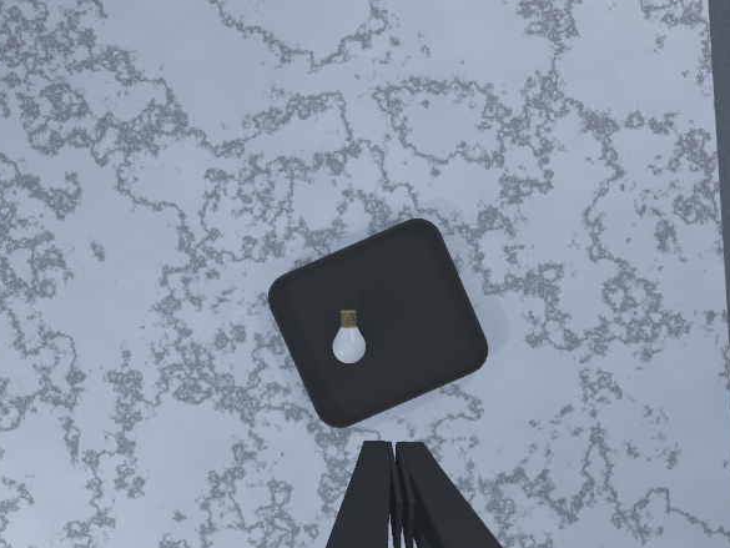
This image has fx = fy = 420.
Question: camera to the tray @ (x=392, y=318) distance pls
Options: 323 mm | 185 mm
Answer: 323 mm

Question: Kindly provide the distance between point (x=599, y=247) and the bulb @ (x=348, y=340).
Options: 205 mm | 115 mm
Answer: 205 mm

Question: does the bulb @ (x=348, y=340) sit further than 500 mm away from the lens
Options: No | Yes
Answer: No

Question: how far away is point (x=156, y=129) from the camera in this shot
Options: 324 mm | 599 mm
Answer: 324 mm

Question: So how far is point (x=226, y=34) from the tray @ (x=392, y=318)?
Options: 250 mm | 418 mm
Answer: 250 mm

